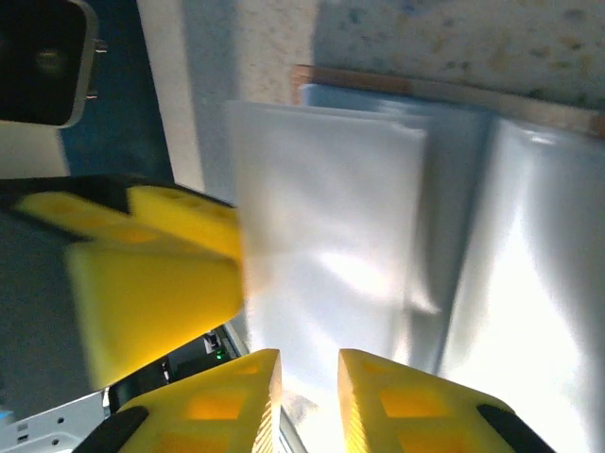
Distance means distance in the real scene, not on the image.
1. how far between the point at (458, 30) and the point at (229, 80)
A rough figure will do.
Roughly 17 centimeters in a straight line.
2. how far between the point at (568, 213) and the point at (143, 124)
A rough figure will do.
Roughly 68 centimeters in a straight line.
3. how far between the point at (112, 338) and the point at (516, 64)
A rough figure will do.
Roughly 10 centimeters in a straight line.
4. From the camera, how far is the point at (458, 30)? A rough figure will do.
Its depth is about 8 centimeters.
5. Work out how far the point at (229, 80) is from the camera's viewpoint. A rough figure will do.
Estimated at 22 centimeters.
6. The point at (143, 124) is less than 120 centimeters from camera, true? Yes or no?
Yes
